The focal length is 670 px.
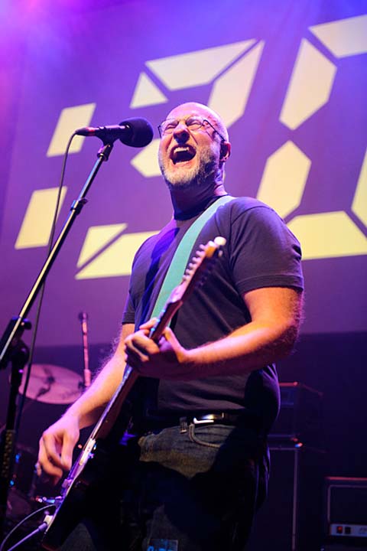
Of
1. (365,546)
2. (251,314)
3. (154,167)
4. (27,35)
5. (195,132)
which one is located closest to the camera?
(251,314)

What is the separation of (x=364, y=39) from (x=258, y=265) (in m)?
3.02

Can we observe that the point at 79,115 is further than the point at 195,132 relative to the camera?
Yes

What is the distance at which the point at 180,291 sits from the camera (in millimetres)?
1646

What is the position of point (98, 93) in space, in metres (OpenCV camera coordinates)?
(-0.68, -1.45, 5.38)

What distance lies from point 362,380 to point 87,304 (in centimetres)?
196

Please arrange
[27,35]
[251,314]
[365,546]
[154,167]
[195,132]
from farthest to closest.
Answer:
[27,35] > [154,167] > [365,546] > [195,132] > [251,314]

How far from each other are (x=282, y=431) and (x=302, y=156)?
5.72 ft

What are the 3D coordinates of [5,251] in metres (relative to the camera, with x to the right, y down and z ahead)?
(-1.39, -0.19, 5.27)

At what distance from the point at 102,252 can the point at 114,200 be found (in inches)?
16.4

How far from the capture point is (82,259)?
493 centimetres

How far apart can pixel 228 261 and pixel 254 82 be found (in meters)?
2.98

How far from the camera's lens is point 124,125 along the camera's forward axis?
2613 millimetres

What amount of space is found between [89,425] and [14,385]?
0.28 m

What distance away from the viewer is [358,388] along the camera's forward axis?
4488 millimetres

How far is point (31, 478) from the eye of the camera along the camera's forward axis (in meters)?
4.94

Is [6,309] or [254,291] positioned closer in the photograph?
[254,291]

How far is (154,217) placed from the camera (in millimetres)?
4742

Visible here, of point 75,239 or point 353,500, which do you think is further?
point 75,239

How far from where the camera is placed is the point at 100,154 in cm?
250

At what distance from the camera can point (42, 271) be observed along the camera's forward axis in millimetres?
2230

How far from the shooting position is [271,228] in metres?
2.01

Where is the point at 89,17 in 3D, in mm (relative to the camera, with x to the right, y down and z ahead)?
(-801, -2188, 5707)
